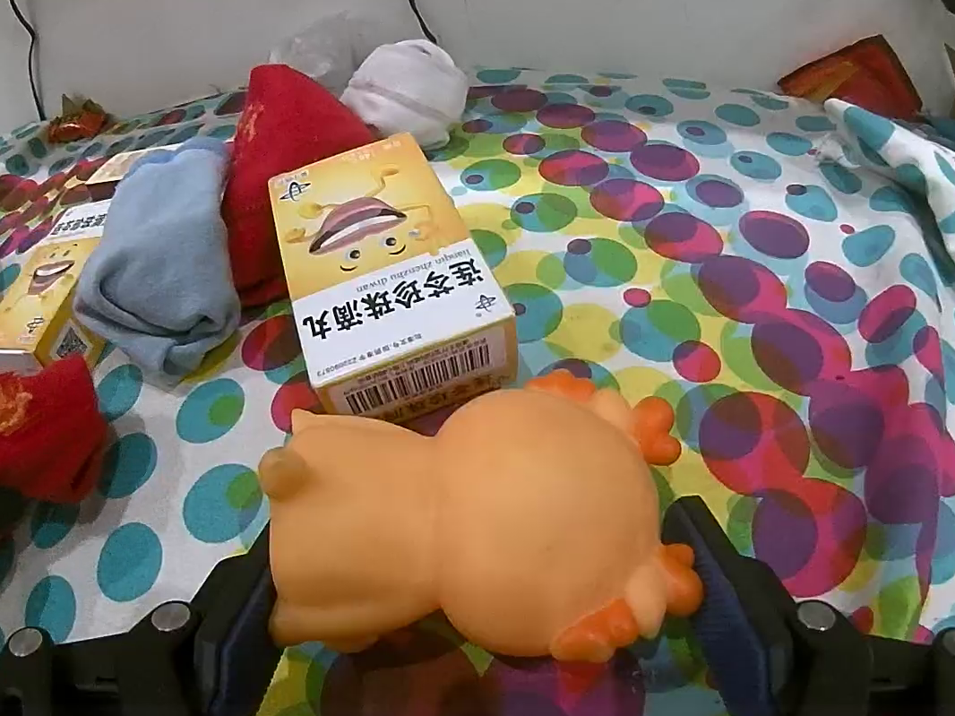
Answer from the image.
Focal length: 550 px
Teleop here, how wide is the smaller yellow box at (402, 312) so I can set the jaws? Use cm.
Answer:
I'd estimate 4.9 cm.
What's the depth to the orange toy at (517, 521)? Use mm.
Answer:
Estimated at 82 mm.
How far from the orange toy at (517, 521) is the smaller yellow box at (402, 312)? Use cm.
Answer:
Straight line: 6.3 cm.
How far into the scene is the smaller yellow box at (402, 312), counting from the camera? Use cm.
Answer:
The smaller yellow box at (402, 312) sits about 12.7 cm away.
